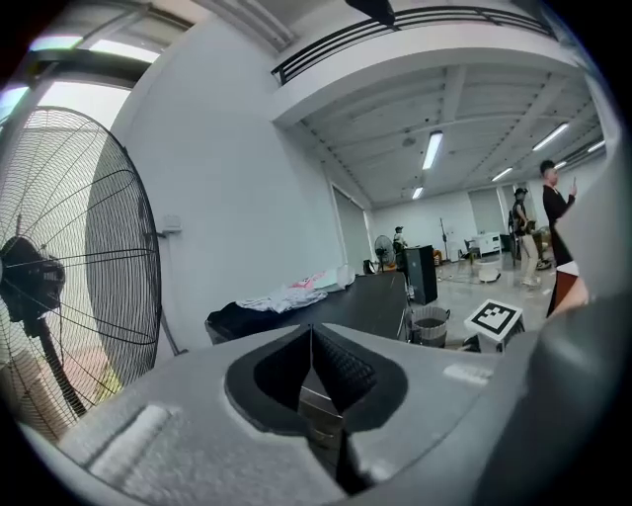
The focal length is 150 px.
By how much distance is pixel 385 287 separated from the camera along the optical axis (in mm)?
458

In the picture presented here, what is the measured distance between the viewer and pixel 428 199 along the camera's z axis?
12.746ft

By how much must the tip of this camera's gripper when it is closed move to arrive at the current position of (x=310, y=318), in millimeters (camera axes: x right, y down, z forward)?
(-13, 105, 225)

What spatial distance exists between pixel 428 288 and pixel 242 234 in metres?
2.844

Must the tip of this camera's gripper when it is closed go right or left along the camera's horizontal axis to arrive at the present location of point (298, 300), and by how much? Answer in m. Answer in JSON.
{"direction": "left", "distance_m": 0.047}

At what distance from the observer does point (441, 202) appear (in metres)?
3.708

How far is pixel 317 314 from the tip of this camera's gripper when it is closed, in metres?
0.263

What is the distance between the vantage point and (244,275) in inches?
31.12

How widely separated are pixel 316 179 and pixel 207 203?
4.787ft

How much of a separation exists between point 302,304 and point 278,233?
0.767m

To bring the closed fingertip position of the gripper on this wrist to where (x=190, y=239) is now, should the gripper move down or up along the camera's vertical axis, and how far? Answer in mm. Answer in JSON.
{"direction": "up", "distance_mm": 108}

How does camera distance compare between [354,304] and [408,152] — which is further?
[408,152]

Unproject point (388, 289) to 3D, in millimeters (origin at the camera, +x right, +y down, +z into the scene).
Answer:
(240, 119, 437)

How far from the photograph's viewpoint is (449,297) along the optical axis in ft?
6.768

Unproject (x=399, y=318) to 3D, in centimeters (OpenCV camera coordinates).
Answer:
(17.0, 13.2, 25.5)

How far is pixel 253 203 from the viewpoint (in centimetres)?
91.7

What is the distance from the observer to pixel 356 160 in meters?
2.498

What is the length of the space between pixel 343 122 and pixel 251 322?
2283mm

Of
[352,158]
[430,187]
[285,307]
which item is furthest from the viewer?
[430,187]

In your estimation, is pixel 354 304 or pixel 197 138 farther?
pixel 197 138

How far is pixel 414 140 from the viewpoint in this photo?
147.5 centimetres

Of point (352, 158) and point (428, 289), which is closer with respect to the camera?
point (428, 289)

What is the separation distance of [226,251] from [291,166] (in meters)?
1.095

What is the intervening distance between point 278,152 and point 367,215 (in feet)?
12.929

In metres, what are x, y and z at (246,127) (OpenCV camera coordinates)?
(-0.514, -0.962, 0.911)

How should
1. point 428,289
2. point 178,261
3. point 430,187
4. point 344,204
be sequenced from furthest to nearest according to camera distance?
point 430,187
point 344,204
point 428,289
point 178,261

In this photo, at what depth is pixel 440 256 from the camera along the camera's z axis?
12.467 feet
